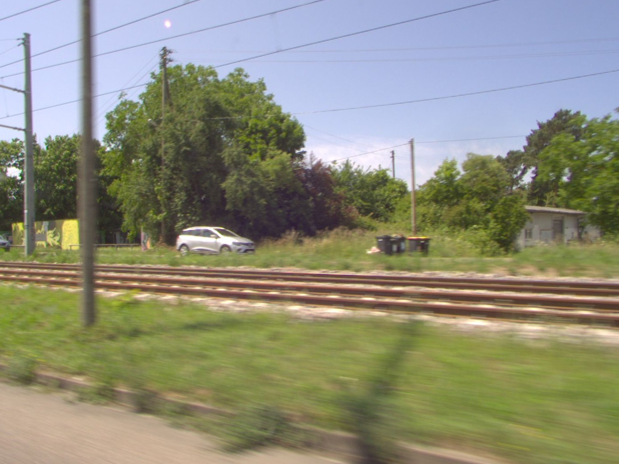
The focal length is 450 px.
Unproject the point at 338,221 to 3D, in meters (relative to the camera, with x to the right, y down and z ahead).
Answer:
(1.99, -0.71, 31.86)

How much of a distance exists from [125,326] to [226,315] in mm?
1346

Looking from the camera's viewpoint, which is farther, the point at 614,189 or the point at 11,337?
the point at 614,189

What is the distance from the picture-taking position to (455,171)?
35.4m

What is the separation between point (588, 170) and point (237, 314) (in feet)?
90.3

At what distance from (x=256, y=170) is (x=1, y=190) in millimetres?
45112

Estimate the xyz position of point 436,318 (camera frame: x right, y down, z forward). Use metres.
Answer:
(1.71, 1.13, 6.18)

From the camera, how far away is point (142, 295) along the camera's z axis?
828 cm

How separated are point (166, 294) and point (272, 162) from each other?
19.3 meters

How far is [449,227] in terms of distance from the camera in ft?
108

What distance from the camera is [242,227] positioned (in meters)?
25.7

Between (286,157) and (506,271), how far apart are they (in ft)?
59.4

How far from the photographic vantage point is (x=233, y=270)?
1371cm

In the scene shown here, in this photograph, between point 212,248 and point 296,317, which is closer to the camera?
point 296,317

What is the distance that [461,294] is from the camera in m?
8.22

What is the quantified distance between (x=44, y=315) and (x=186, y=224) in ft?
61.1

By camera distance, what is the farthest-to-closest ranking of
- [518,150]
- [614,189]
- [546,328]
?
1. [518,150]
2. [614,189]
3. [546,328]

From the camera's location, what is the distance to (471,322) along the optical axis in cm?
579

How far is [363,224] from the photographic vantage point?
31.6 meters

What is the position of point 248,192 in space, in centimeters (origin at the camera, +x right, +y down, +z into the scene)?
(-328, -198, 2351)

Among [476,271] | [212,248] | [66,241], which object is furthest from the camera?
[66,241]

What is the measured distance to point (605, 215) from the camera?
94.8 ft

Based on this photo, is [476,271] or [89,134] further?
[476,271]
